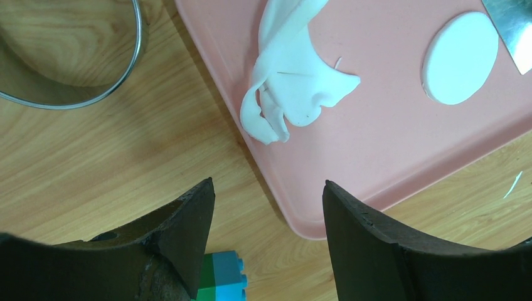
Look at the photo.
Along the tool axis, the ragged dough scrap near (298, 84) sits beyond the tool tip by 5 cm.
Along where the gripper points, the separation between its tips and the pink tray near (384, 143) is 6 cm.
To line the gripper up with the pink tray, it needs to move 9 cm to the right.
The side offset from the fingertips to the ragged dough scrap near (298, 84) works out to 2 cm to the right.
